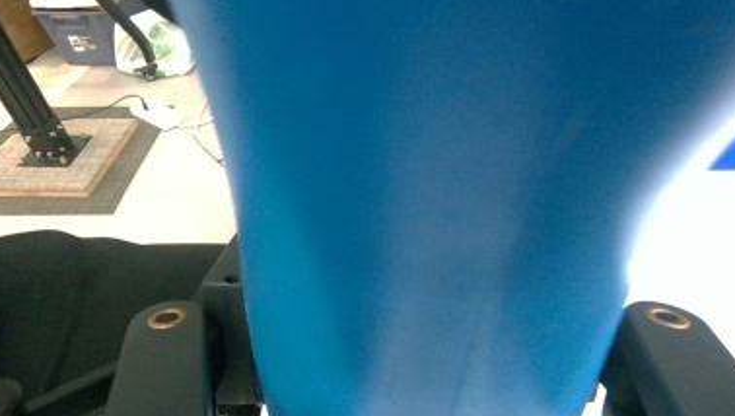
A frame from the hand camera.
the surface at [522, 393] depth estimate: 0.062 meters
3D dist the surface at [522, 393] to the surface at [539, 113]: 0.043 meters
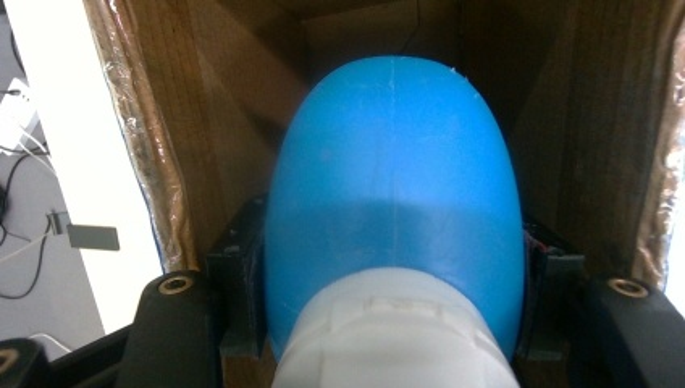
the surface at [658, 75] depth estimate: 0.086 meters
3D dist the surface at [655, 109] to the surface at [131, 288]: 0.394 meters
